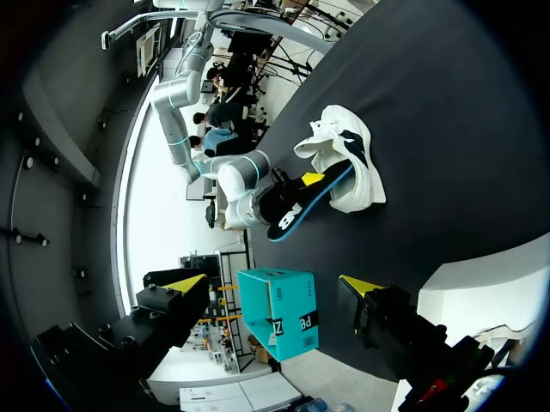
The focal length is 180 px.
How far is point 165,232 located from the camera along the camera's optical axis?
9.321 ft

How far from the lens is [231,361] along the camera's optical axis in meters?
2.47

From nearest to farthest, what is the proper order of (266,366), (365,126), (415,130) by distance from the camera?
(415,130), (365,126), (266,366)

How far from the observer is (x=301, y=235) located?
61.9cm

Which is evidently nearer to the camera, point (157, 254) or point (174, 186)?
point (157, 254)

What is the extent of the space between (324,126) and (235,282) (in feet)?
11.02

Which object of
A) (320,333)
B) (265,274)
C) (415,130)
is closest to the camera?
(415,130)

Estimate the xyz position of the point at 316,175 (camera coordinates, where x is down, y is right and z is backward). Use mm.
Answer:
(-68, 85, -343)

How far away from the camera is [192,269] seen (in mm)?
2147

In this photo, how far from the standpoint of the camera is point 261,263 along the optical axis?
3.151 ft

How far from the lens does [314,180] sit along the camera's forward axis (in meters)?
0.34

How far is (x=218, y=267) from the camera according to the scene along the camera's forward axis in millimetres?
2674

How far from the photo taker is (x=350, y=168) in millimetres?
318

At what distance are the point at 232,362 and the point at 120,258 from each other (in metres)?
2.73

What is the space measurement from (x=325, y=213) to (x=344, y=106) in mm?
309

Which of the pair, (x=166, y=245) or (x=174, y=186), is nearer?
(x=166, y=245)

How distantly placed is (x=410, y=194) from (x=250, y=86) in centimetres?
418.7

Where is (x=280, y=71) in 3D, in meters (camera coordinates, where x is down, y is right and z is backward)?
(-2.283, 0.119, -2.345)

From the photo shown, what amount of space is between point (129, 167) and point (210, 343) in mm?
3605

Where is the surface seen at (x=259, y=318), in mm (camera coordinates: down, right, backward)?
(558, -69, -815)

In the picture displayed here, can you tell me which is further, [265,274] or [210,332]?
[210,332]

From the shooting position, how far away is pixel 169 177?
10.035 feet

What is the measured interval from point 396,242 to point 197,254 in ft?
10.58
